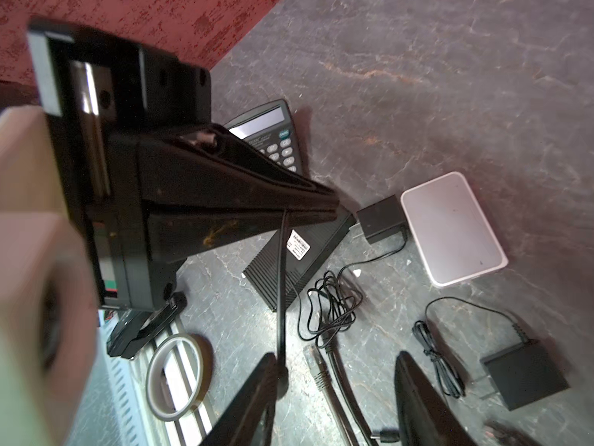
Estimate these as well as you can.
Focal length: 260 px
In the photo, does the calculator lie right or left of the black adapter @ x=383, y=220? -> left
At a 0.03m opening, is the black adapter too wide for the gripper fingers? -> yes
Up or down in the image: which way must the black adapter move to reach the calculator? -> up
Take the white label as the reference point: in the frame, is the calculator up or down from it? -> up
